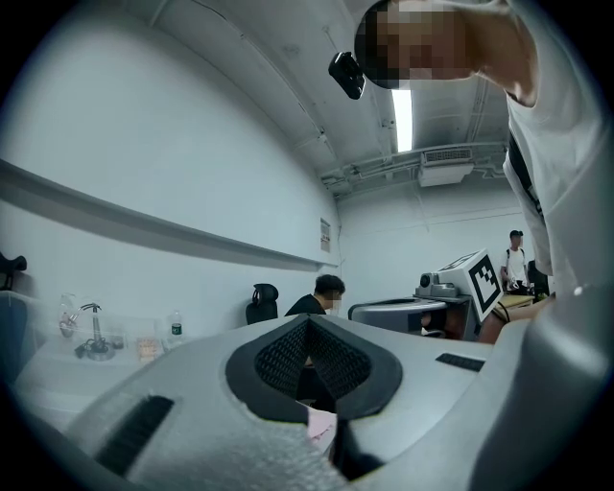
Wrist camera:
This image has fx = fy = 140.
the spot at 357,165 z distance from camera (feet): 7
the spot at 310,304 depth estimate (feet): 3
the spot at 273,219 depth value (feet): 5
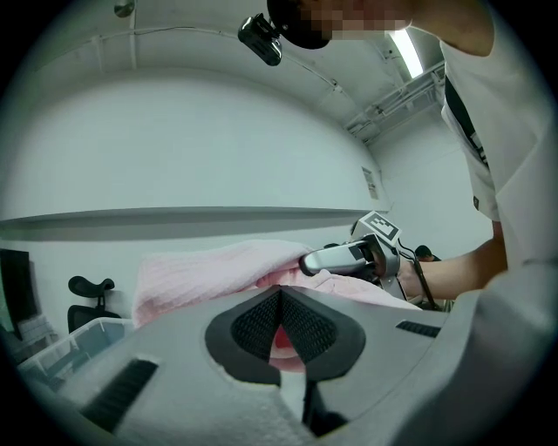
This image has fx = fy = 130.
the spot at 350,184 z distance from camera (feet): 5
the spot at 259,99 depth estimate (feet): 4
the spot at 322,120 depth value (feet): 5
